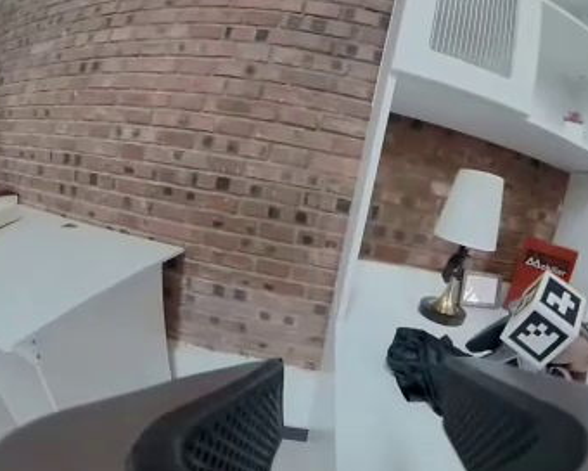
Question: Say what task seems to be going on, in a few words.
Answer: Possibly handling a crumpled black cloth-like item

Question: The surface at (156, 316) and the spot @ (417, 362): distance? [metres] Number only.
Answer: 0.79

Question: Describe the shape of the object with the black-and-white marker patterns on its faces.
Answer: It is shaped like a cube or a faceted block with flat sides.

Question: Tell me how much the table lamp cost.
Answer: I can't tell the lamp's price from the photo.

